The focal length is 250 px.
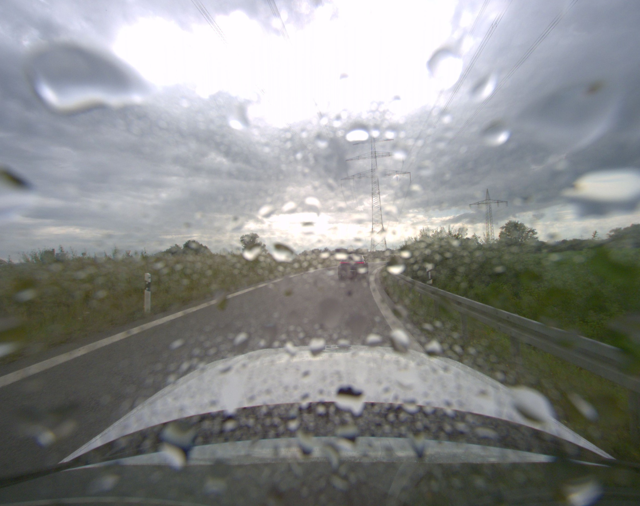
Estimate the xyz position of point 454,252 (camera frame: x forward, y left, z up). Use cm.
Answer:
(1465, -814, 1)

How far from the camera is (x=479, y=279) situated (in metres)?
12.3

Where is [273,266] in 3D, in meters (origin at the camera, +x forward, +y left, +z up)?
(25.98, 4.84, -1.41)

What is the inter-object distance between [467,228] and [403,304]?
37.9 ft

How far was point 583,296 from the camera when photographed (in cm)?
697

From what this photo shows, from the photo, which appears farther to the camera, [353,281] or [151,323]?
[353,281]

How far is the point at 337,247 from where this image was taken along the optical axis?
1456 cm

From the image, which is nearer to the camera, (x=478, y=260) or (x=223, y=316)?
(x=223, y=316)

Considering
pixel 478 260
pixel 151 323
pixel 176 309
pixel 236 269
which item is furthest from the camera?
pixel 236 269

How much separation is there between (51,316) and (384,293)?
413 inches

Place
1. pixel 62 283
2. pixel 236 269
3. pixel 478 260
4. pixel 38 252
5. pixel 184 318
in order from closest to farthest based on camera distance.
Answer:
pixel 184 318
pixel 62 283
pixel 478 260
pixel 236 269
pixel 38 252

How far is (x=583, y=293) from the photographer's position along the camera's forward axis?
275 inches

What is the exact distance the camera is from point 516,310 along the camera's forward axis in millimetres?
7113

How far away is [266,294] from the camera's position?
9213 mm

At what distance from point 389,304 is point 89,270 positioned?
39.6ft

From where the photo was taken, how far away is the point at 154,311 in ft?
22.0

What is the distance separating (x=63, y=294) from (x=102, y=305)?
3.75 ft

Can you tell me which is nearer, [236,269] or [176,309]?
[176,309]

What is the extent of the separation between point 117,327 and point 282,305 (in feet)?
12.3

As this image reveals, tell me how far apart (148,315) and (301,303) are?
13.3ft

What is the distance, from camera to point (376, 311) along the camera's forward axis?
6.61m

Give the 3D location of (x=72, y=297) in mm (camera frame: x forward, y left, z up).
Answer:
(9278, 9023, -1594)

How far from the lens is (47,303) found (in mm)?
8042
